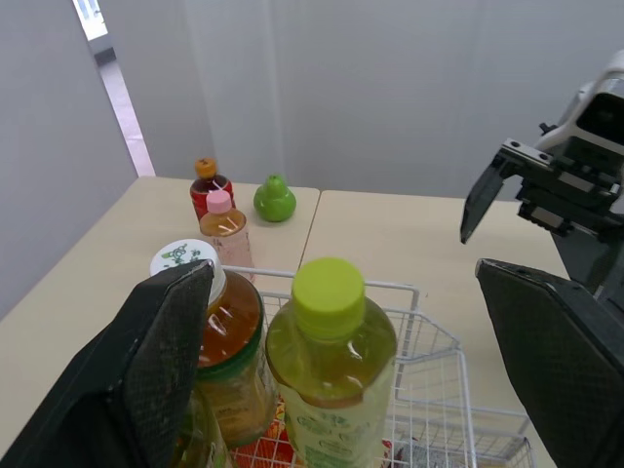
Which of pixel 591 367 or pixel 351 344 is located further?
pixel 351 344

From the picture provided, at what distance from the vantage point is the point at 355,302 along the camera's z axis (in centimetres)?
14.5

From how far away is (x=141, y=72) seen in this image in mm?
817

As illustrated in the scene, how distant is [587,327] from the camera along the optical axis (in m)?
0.064

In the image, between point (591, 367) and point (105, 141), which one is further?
point (105, 141)

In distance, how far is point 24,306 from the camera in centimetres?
55.4

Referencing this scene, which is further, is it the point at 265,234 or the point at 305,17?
the point at 305,17

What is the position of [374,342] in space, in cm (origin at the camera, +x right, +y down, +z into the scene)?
(2.7, 4.7, 16.9)

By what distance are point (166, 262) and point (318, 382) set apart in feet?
0.269

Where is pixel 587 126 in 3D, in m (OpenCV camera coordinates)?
(0.157, -0.063, 0.218)

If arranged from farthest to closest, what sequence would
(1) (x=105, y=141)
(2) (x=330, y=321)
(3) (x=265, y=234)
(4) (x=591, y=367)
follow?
(1) (x=105, y=141) → (3) (x=265, y=234) → (2) (x=330, y=321) → (4) (x=591, y=367)

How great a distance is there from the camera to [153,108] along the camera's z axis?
2.849ft

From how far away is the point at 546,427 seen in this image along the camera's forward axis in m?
0.073

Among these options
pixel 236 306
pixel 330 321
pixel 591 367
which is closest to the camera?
pixel 591 367

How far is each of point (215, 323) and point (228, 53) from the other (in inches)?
33.60

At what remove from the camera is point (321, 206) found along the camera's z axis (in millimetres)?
678

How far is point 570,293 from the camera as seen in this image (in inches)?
2.84

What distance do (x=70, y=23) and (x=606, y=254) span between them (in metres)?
0.882

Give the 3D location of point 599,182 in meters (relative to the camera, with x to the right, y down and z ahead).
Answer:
(0.171, -0.032, 0.228)

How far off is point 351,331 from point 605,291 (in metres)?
0.150

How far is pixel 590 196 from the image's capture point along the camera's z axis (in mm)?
234

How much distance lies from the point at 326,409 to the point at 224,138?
866 millimetres

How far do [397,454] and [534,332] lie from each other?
1.055 ft
